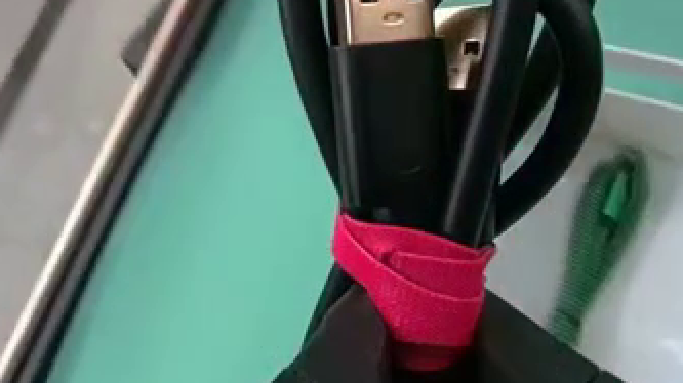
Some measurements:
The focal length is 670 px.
Depth of the red strap from the viewer?
Answer: approximately 8.2 cm
